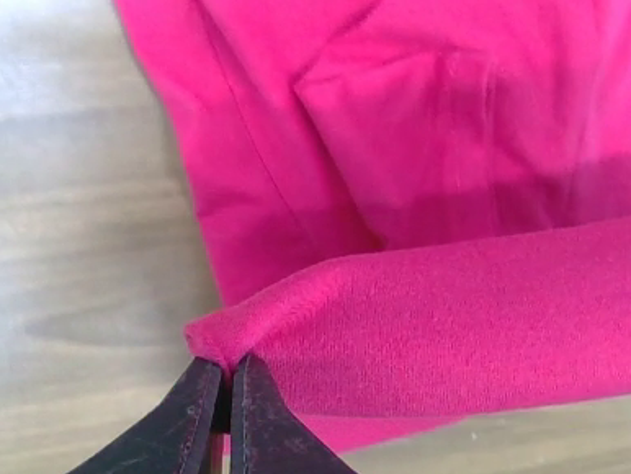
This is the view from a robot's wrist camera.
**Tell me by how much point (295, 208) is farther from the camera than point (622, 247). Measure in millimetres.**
85

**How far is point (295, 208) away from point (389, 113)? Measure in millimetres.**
49

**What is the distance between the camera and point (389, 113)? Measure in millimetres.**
243

